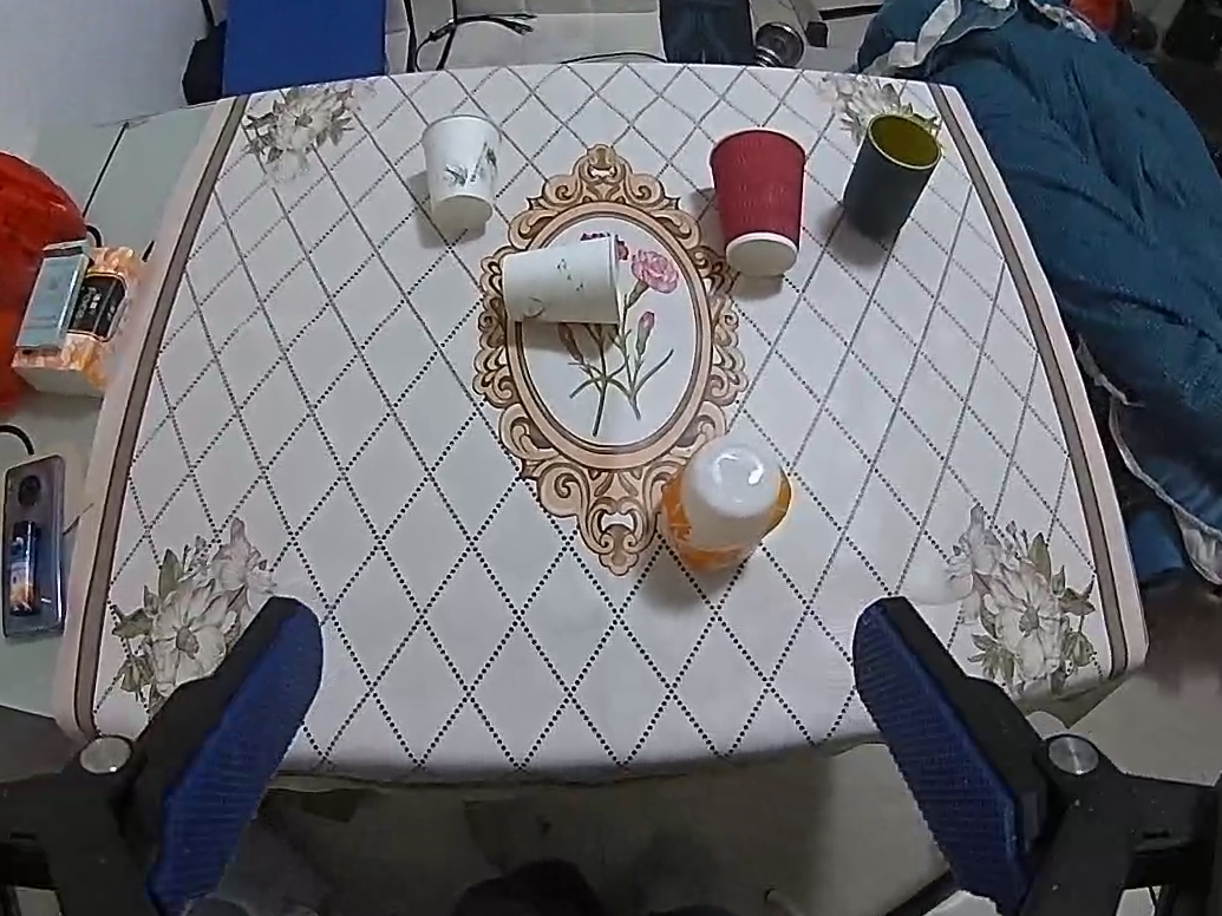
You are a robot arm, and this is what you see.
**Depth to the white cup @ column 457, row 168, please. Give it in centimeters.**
About 58.5 cm

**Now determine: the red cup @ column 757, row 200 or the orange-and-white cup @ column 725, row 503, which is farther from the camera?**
The red cup

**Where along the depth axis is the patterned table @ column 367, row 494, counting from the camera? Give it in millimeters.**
About 511 mm

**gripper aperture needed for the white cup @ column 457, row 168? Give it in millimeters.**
About 63 mm

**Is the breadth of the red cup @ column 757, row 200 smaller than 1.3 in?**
No

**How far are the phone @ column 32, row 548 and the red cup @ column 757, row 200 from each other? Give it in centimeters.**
About 66.8 cm

